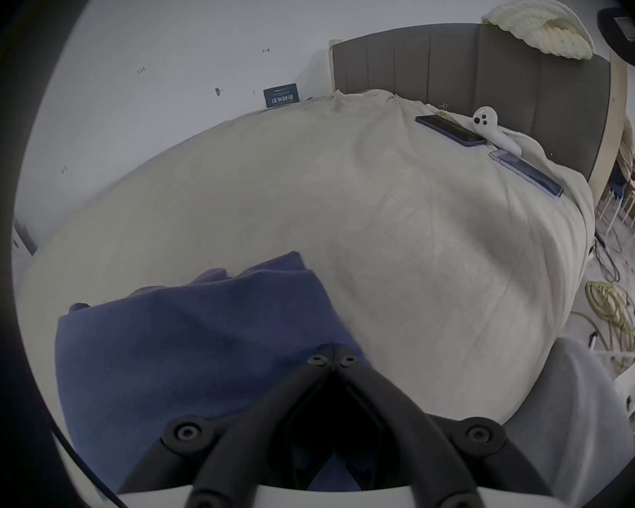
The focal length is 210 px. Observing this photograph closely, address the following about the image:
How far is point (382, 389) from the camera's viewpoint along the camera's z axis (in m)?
0.07

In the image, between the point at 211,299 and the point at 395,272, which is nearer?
the point at 211,299

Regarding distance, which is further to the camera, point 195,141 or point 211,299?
point 195,141

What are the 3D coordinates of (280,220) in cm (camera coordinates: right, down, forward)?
(-3.7, -3.3, 20.9)

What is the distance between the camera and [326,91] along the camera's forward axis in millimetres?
955

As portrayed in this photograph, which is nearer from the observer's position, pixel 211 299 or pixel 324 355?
pixel 324 355

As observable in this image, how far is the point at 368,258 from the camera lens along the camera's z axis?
0.16 meters

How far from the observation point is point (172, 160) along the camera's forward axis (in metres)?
0.48

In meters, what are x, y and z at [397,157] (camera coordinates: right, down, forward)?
(0.113, -0.140, 0.271)

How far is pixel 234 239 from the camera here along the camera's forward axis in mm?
200

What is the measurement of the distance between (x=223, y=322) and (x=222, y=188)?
8.85 inches

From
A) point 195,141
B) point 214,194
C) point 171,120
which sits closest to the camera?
point 214,194

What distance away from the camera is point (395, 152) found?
0.28 meters

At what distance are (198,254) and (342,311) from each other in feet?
0.50

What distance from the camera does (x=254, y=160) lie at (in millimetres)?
326

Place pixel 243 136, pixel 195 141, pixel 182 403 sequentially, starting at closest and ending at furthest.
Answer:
1. pixel 182 403
2. pixel 243 136
3. pixel 195 141

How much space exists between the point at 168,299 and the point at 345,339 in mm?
120

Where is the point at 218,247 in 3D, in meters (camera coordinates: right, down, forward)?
(-0.098, -0.007, 0.197)

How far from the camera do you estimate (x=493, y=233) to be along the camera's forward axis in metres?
0.16

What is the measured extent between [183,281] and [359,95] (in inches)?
32.18

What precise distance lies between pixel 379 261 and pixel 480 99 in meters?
0.52

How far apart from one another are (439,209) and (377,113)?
397 mm

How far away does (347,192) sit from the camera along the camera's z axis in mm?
226
